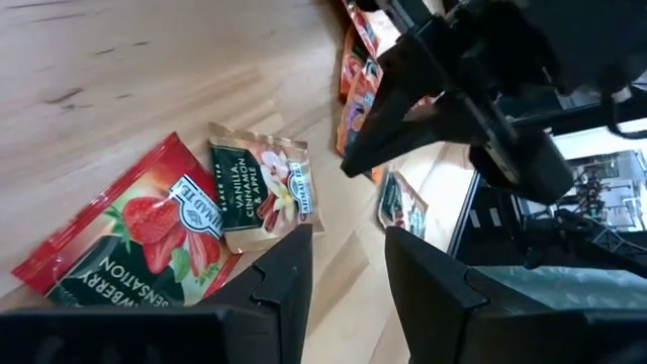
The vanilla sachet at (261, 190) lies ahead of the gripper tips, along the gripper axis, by 2.8 inches.
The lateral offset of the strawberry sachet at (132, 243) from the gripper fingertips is 3.4 inches to the left.
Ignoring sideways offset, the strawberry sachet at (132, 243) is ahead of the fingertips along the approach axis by 0.6 inches.
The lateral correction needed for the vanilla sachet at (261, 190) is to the left.
